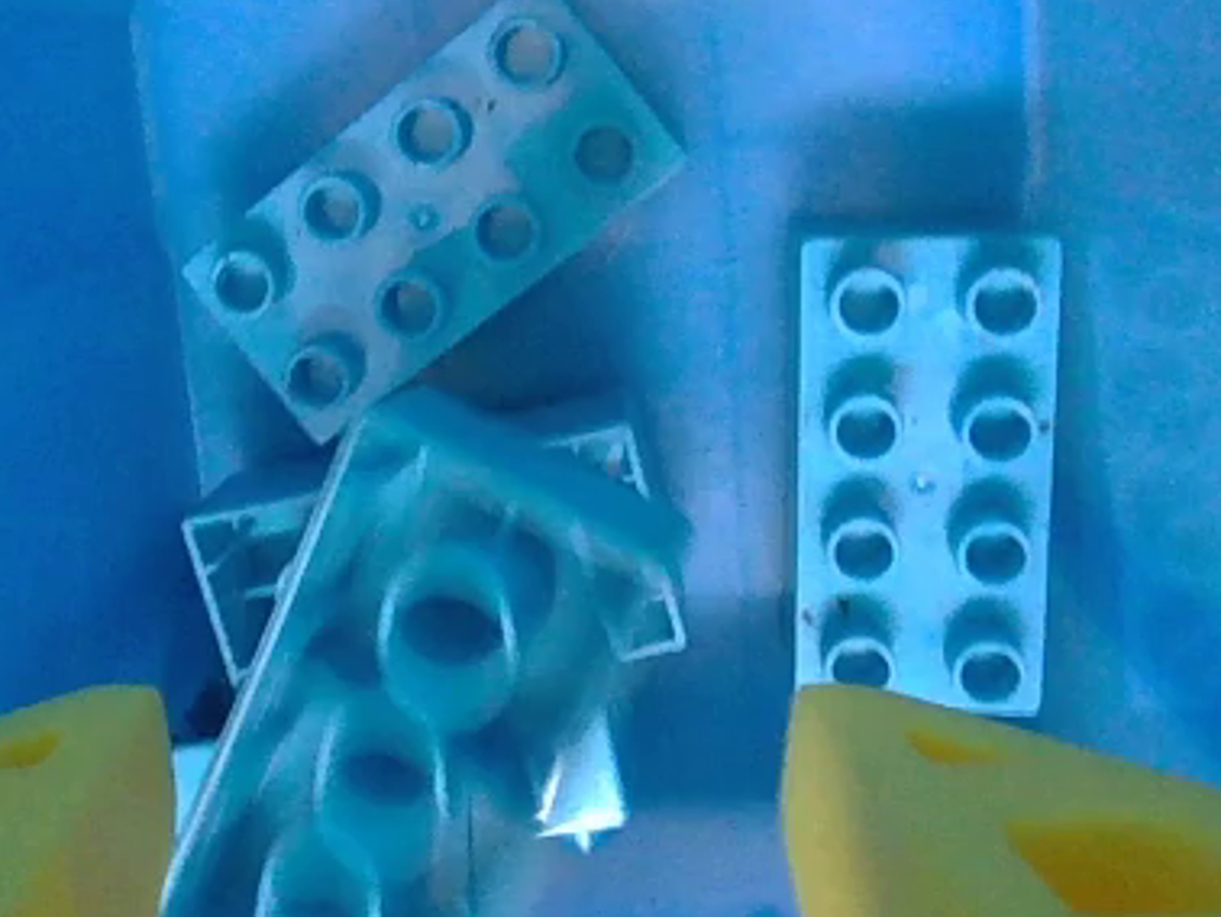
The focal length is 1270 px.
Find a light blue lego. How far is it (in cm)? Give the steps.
Pixel: (499, 159)
Edge pixels: (250, 356), (613, 66)
Size in the image = √((613 - 250)² + (356 - 66)²) = 465 px
Actual size ≈ 6.3 cm
Distance from the camera = focal length · actual size / size in the image = 1270 · 6.3 / 465 = 17.2 cm
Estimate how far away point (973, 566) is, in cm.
16.3
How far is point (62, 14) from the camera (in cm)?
16.8
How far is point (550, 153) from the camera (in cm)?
16.4
